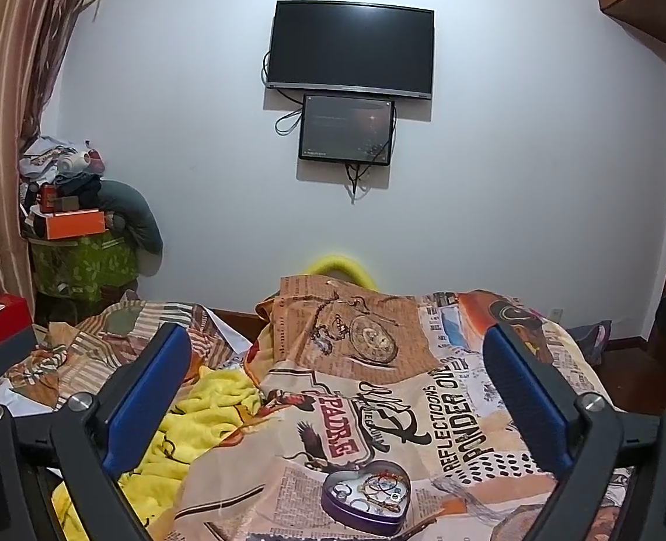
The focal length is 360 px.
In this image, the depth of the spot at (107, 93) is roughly 1.49 metres.
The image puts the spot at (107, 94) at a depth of 1.49 metres.
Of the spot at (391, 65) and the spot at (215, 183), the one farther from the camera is the spot at (215, 183).
